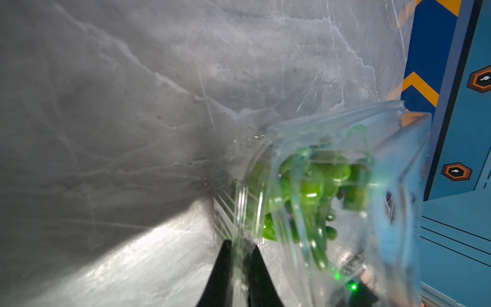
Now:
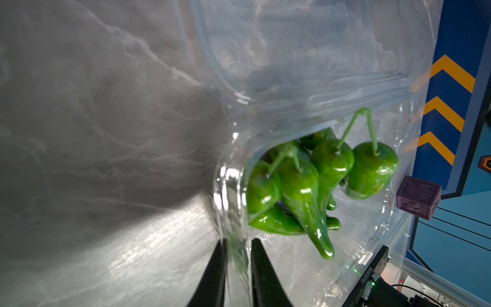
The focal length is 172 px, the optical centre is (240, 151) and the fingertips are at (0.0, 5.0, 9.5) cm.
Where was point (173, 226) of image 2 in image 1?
[153, 246]
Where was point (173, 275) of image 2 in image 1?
[152, 300]
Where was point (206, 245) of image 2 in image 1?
[190, 263]
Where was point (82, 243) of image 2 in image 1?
[40, 274]
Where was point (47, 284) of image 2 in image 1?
out of view
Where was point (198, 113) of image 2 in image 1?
[184, 122]
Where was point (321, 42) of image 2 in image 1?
[308, 54]
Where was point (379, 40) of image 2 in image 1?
[360, 55]
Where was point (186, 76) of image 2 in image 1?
[171, 82]
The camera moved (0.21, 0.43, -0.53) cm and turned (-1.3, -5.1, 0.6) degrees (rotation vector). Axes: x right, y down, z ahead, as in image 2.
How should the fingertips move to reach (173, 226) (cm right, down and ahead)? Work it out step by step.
Same point in image 1: (153, 246)
Lens distortion: small
Without the rotation = (153, 246) rotated by (1.3, 5.1, -0.6) degrees = (173, 238)
Shift in y = 238 - 226 = 12 px
Pixels from centre = 238 - 151 = 87 px
Depth = (focal length * move down - pixels from centre * move ahead) / shift = (172 * 0.43 - 87 * (-0.53)) / 12 = (73.96 - (-46.11)) / 12 = 120.07 / 12 = 10.0 cm
Right of the camera: about -3.9 cm
Down from the camera: about 4.1 cm
Offset = (right, down, depth) - fingertips = (-3.9, 4.1, 10.0) - (0.0, 5.0, 9.5) = (-3.9, -0.9, 0.5) cm
If I closed now, would that point be between the fingertips? maybe
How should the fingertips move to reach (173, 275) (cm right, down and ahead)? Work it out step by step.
Same point in image 1: (152, 300)
Lens distortion: small
Without the rotation = (152, 300) rotated by (1.3, 5.1, -0.6) degrees = (173, 288)
Shift in y = 288 - 275 = 13 px
Pixels from centre = 288 - 151 = 137 px
Depth = (focal length * move down - pixels from centre * move ahead) / shift = (172 * 0.43 - 137 * (-0.53)) / 13 = (73.96 - (-72.61)) / 13 = 146.57 / 13 = 11.3 cm
Right of the camera: about -4.4 cm
Down from the camera: about 7.7 cm
Offset = (right, down, depth) - fingertips = (-4.4, 7.7, 11.3) - (0.0, 5.0, 9.5) = (-4.4, 2.7, 1.8) cm
If I closed now, would that point be between the fingertips? no
